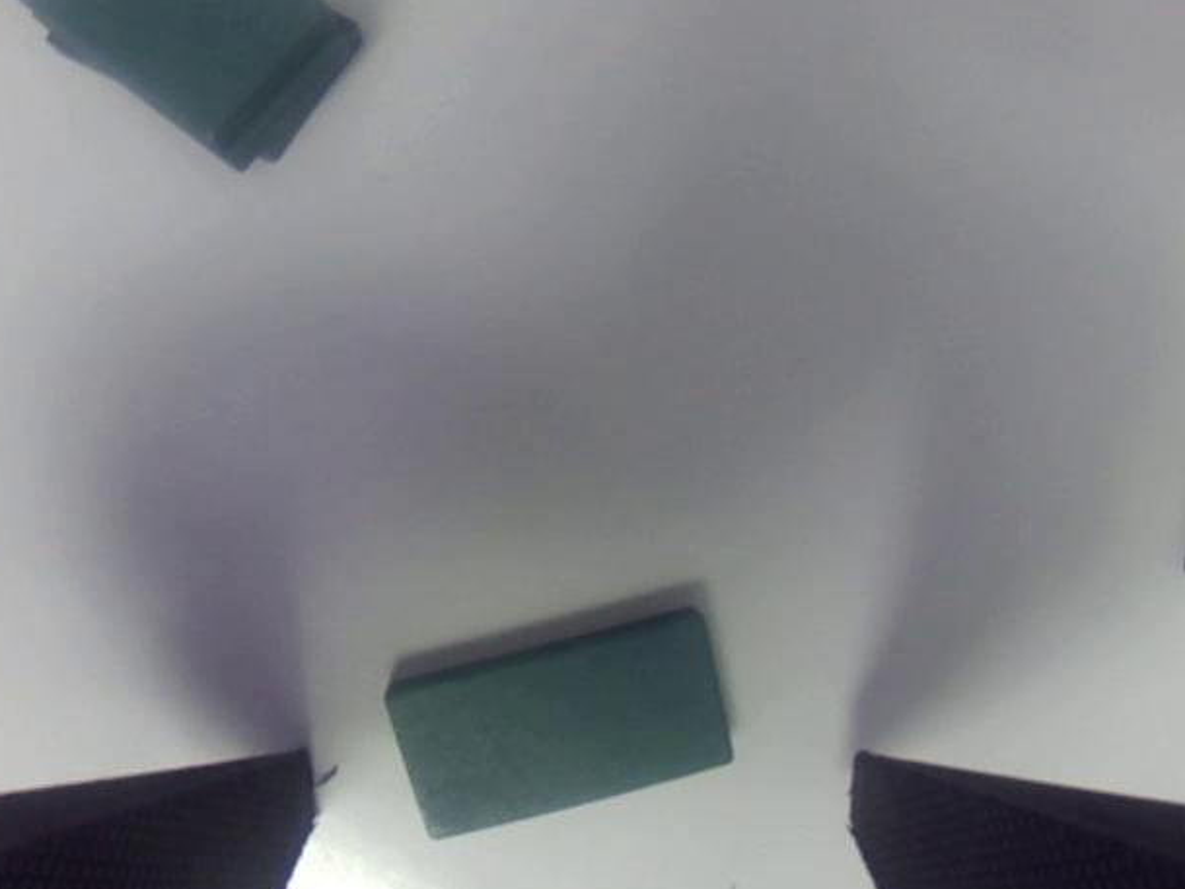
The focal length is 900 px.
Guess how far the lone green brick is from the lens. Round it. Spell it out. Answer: Eleven centimetres.
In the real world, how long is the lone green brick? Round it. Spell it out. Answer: Four centimetres.
